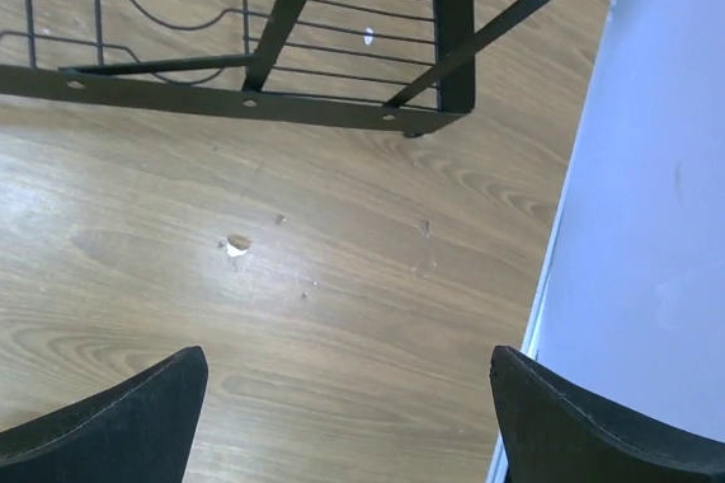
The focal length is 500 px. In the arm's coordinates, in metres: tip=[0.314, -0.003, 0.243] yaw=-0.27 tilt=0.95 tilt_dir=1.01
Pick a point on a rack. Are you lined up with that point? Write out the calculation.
Rack: at (379, 57)
Going straight down, the gripper lands at: (243, 328)
Error right in the image ≈ 0.106 m
Error up in the image ≈ 0.213 m
Image right, in the arm's axes = (cos(yaw), sin(yaw)) = (cos(-0.27), sin(-0.27)) = (0.964, -0.267)
Image up, in the arm's axes = (-sin(yaw), cos(yaw)) = (0.267, 0.964)
Move = error right × image right + error up × image up = 0.106 × (0.964, -0.267) + 0.213 × (0.267, 0.964) = (0.159, 0.177) m
Target = tip + move = (0.314, -0.003) + (0.159, 0.177) = (0.473, 0.174) m
Distance to move = √(0.159² + 0.177²) = 0.238 m
Lined up (within 0.02 m)? 0.238 ≥ 0.02, so no
